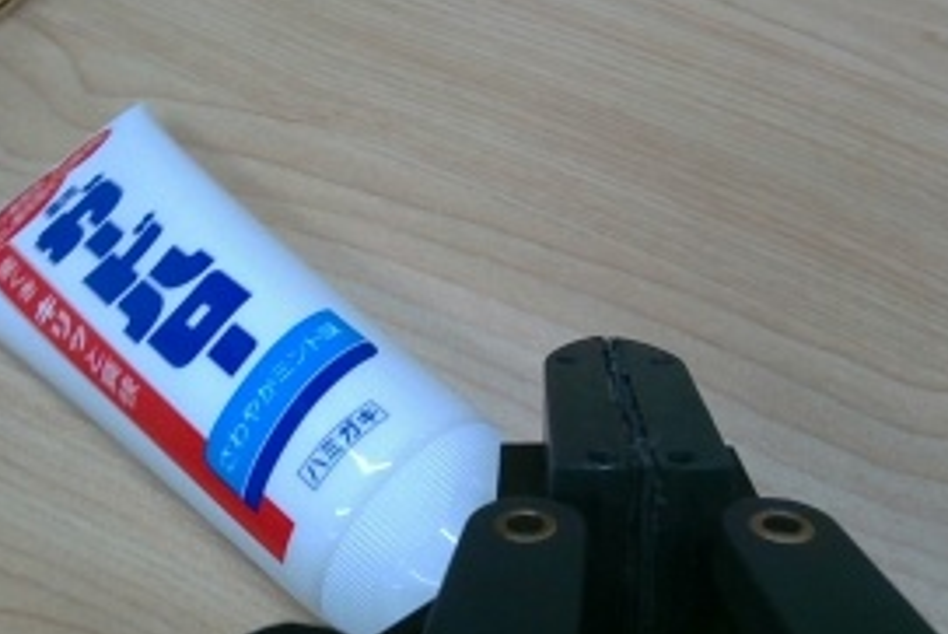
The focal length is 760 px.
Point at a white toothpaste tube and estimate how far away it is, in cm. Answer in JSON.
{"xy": [127, 278], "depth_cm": 14.3}
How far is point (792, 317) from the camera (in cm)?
15.8
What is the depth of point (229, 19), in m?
0.207
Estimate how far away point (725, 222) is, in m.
0.169
